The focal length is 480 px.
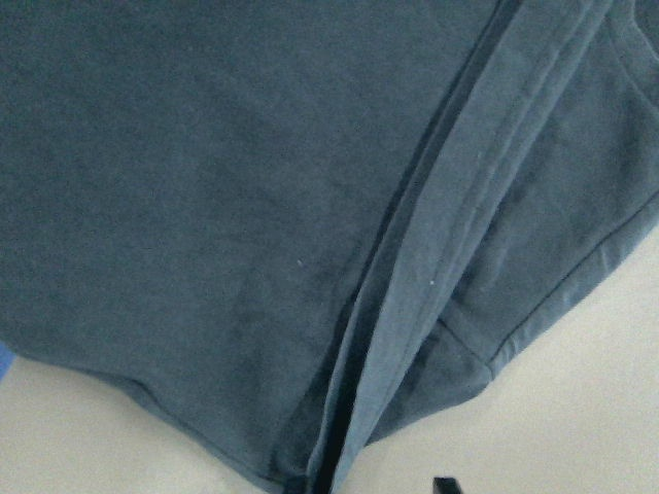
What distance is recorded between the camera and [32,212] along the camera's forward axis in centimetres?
14.4

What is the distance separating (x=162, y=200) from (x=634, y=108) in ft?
0.62

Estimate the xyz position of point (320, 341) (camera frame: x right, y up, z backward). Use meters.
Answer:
(-0.004, -0.034, -0.170)

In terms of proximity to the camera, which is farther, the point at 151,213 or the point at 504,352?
the point at 504,352

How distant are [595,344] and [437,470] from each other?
8.6 cm

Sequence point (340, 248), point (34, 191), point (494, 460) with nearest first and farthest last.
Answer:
1. point (34, 191)
2. point (340, 248)
3. point (494, 460)

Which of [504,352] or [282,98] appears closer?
[282,98]

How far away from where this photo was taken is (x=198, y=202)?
0.523ft

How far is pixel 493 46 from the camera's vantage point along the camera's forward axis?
0.591ft

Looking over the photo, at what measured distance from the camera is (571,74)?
0.627ft

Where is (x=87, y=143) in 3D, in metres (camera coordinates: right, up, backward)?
(-0.077, 0.032, -0.150)

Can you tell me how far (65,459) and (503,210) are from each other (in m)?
0.18

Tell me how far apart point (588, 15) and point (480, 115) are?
0.06 metres

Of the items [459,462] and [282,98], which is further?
[459,462]

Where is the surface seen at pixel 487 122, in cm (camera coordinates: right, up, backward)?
(5.8, 4.5, -17.5)

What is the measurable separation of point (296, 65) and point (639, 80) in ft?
0.47

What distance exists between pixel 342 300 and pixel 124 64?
0.11 meters

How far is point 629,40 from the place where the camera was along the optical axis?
7.64 inches

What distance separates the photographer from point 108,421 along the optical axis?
16.1 centimetres

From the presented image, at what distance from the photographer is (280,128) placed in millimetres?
165

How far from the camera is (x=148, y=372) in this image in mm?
153

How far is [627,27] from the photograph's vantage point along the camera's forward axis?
194 mm

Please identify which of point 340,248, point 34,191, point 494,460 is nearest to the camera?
point 34,191
